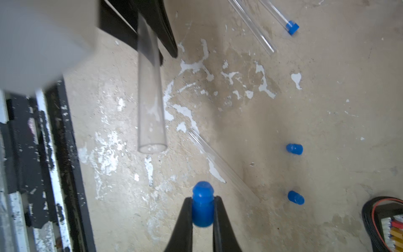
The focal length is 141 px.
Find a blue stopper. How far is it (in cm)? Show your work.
Pixel: (203, 211)
Opposite edges: (192, 204), (214, 204)
Apparent size = 214 - 192 = 22 px
True size ~ 1.3 cm
Depth = focal length * true size / apparent size = 141 * 1.3 / 22 = 8.3 cm
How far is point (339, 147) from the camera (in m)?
0.26
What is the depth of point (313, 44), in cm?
27.3
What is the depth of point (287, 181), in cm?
23.8
